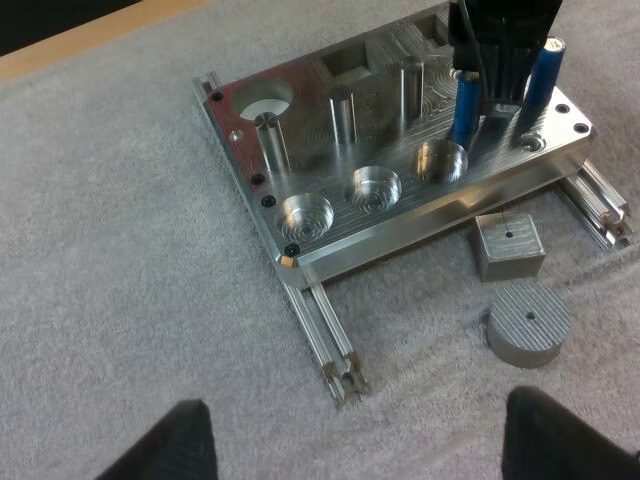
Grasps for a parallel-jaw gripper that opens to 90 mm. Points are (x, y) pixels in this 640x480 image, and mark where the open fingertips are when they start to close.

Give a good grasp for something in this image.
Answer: [[316, 127], [370, 120]]

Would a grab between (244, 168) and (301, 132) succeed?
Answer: Yes

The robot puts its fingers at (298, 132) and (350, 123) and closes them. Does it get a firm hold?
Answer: No

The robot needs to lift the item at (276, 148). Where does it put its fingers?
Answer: [[248, 154], [301, 147]]

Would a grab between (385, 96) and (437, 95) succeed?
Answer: Yes

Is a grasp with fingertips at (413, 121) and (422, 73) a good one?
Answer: Yes

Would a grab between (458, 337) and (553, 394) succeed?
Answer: No

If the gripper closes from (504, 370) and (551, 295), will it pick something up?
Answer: Yes

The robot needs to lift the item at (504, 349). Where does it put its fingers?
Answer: [[473, 308], [578, 351]]

